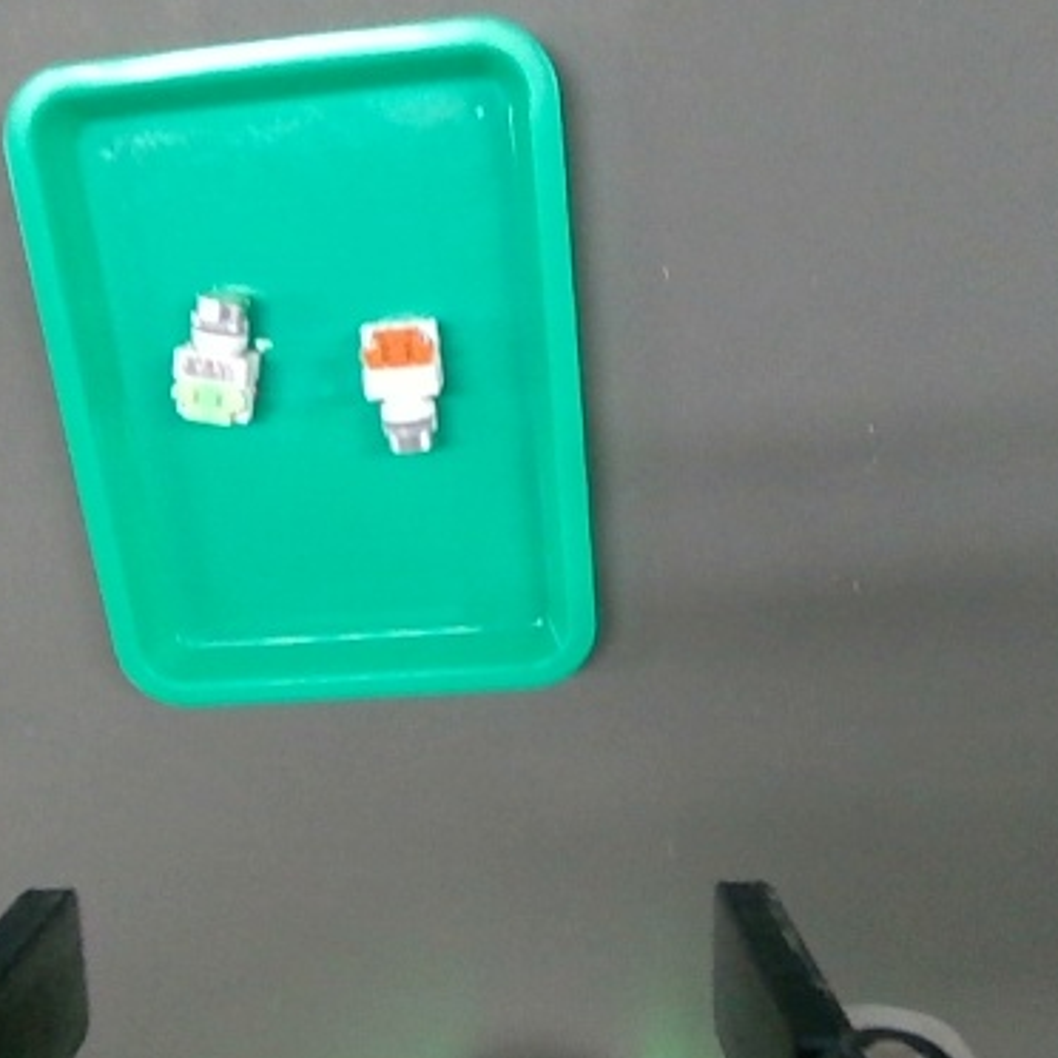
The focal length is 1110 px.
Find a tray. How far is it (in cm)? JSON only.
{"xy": [371, 174], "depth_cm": 54.0}
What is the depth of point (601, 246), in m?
0.55
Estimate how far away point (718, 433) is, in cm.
57.2
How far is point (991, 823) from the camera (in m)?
0.63
